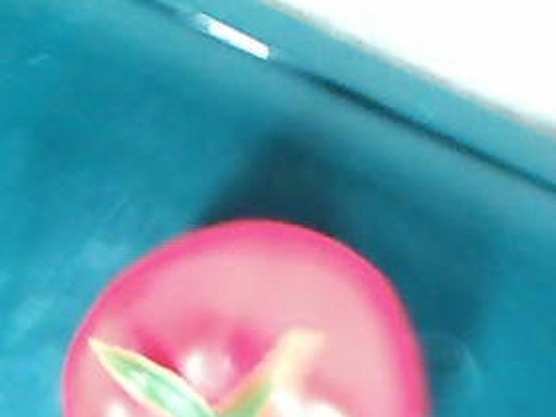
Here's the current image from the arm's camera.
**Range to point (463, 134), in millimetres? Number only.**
234

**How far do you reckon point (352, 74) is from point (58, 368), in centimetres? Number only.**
11

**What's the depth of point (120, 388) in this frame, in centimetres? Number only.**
17

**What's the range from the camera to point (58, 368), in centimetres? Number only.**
23

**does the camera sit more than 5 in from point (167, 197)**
yes

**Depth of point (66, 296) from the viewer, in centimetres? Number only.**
23

